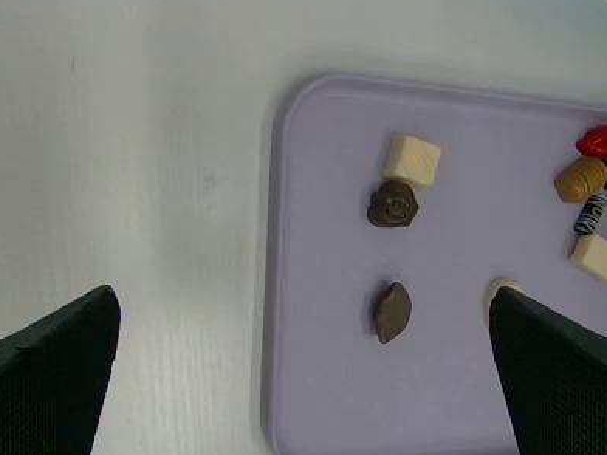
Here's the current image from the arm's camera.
Prompt: Am I, at my fingertips, closer than 5 inches to the chocolate? Write 1 for yes and 0 for no.
Response: 0

